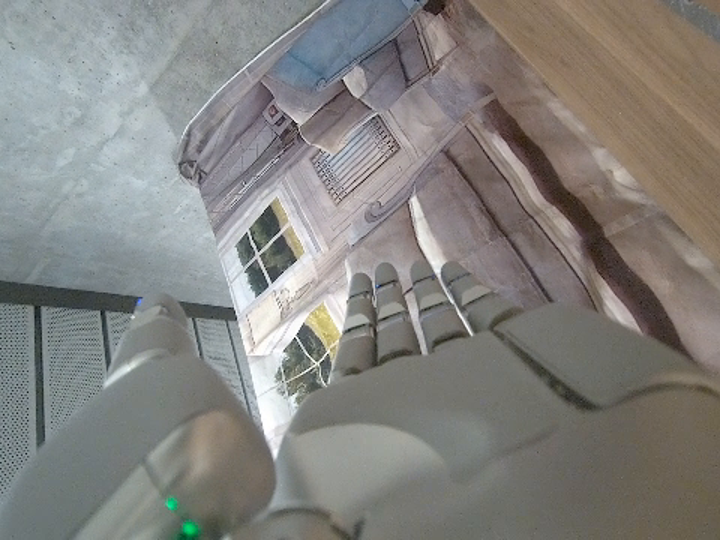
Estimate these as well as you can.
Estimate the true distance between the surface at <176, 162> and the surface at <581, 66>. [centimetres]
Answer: 106.3
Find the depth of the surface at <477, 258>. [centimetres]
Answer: 51.1
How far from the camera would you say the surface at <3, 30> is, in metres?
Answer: 0.672
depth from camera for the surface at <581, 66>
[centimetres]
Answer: 44.5
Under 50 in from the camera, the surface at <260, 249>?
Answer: Yes.
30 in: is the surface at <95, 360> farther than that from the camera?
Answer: Yes.
